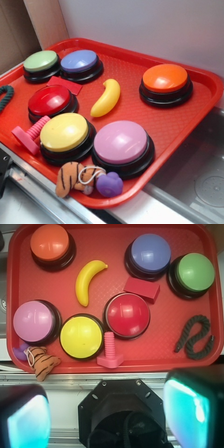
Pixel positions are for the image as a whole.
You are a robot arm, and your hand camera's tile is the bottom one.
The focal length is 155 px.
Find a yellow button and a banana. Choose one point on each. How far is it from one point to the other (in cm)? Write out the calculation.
Yellow button: at (81, 337), depth ≈ 25.8 cm
Banana: at (86, 281), depth ≈ 27.6 cm
Gap across the image ≈ 10.2 cm
Depth gap = 27.6 - 25.8 = 1.8 cm
Distance = √(gap across the image² + depth gap²) = √(10.2² + 1.8²) = 10.4 cm
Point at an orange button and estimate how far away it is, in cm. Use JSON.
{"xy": [50, 242], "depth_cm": 26.1}
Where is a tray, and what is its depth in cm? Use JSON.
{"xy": [162, 350], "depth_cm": 29.2}
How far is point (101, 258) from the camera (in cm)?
29.6
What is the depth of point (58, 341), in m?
0.286
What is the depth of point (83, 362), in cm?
28.4
